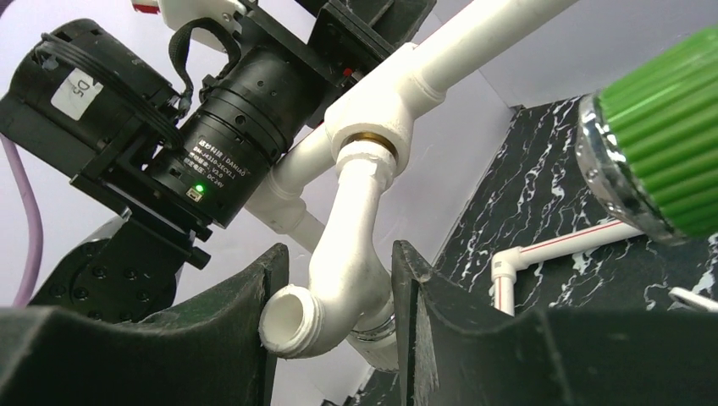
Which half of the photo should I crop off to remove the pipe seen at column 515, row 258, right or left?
right
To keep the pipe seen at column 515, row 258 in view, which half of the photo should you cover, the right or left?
left
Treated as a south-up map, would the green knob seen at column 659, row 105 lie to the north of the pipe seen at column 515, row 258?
no
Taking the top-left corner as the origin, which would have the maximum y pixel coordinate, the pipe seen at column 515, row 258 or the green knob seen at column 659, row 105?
the pipe
